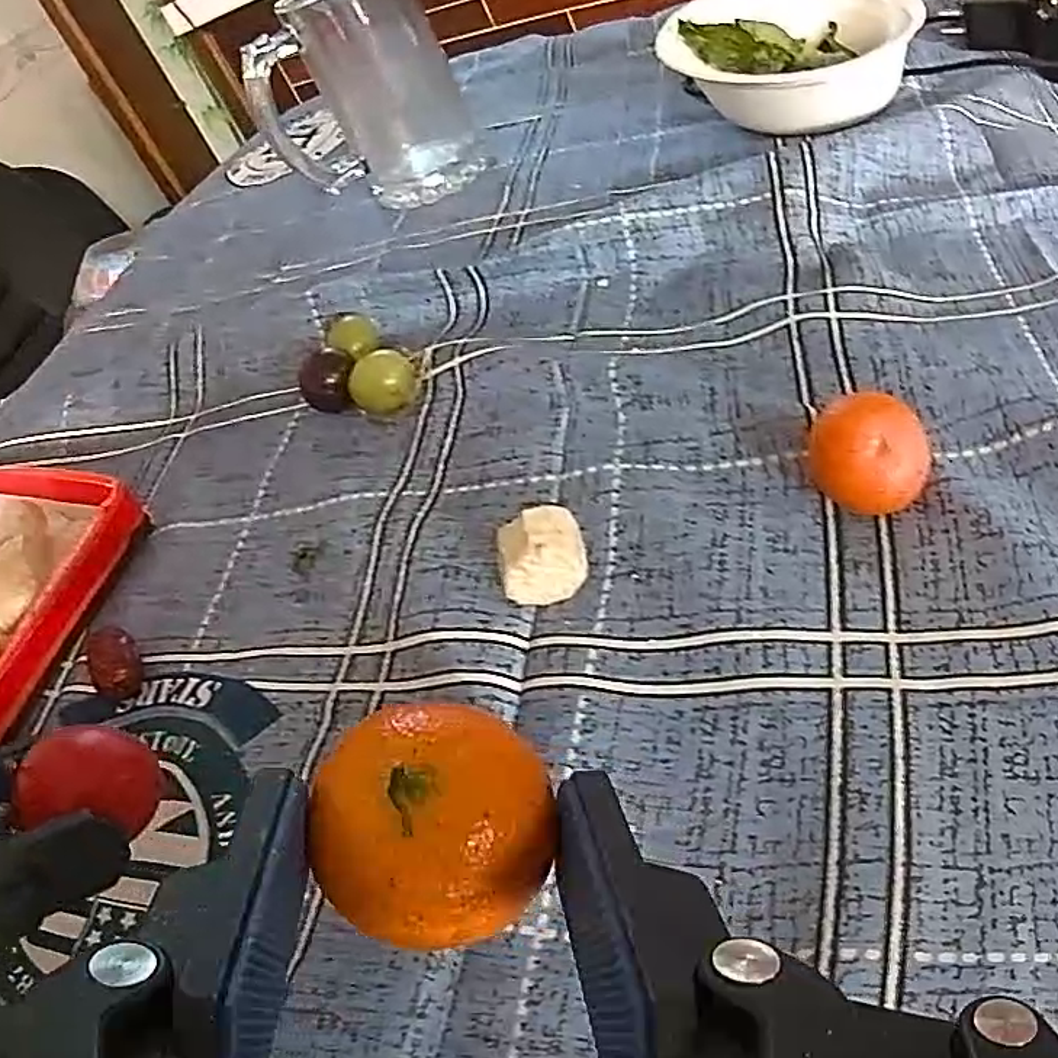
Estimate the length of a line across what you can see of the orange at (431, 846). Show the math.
True span ≈ 3.4 cm
Edges: (431, 703), (431, 951)
Apparent span = 951 - 703 = 248 px
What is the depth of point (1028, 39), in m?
0.36
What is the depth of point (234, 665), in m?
0.31
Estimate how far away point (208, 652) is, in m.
0.32
